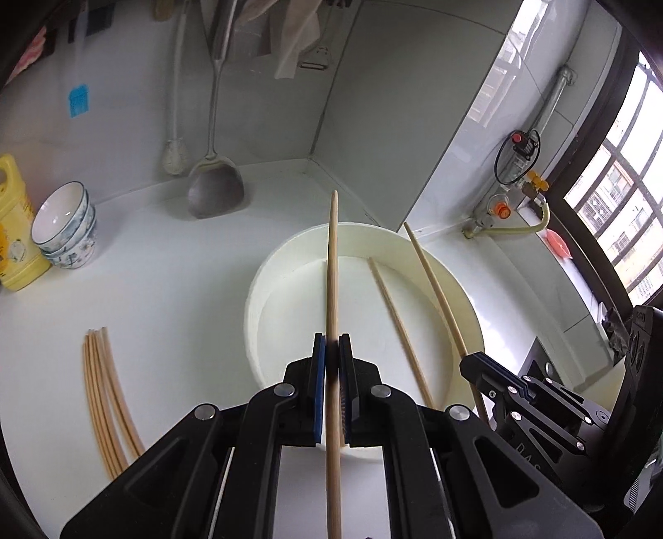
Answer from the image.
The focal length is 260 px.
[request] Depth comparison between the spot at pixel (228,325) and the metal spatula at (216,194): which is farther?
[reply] metal spatula at (216,194)
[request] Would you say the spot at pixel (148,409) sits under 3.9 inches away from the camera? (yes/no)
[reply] No.
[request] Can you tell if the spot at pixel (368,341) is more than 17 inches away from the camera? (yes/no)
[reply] No.
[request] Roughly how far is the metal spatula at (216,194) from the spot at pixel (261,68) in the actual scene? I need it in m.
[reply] 0.222
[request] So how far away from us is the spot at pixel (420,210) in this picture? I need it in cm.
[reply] 38.0
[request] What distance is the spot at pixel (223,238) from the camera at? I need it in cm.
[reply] 36.4
